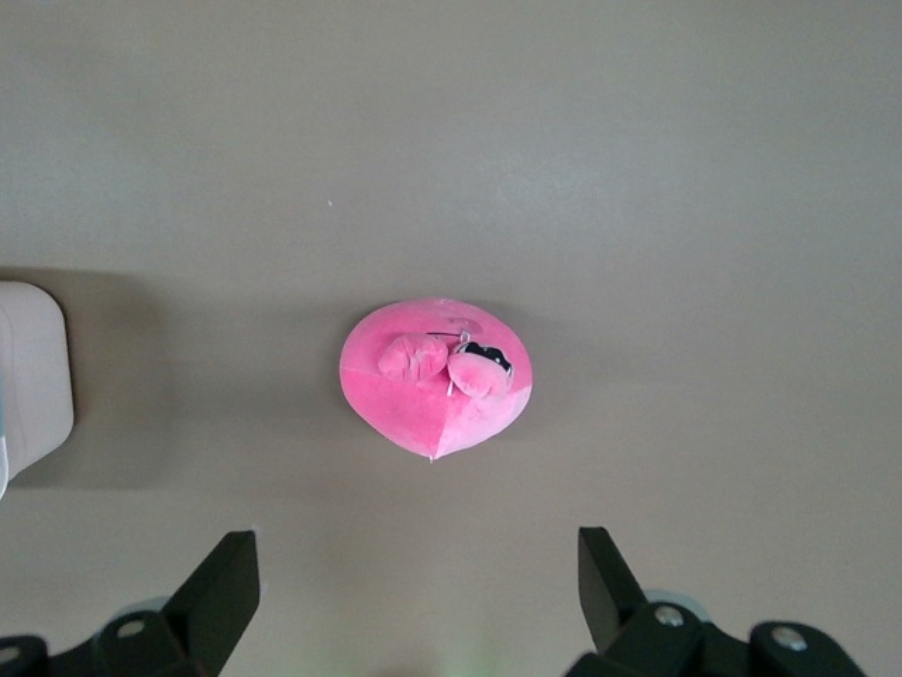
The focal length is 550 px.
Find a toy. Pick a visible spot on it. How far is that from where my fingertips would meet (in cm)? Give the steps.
Where the fingertips would meet: pixel (418, 539), depth ~ 16.4 cm
Toy: pixel (437, 373), depth ~ 46.5 cm
Forward = object depth - fingertip depth = 46.5 - 16.4 = 30.1 cm
Right of the fingertips ~ -0.3 cm
Down from the fingertips ~ -3.2 cm
Total distance = sqrt(forward**2 + right**2 + down**2) = sqrt(30.1**2 + (-0.3)**2 + (-3.2)**2) = 30.3 cm
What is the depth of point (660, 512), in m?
0.65
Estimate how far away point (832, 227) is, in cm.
58.4
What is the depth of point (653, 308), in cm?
60.3
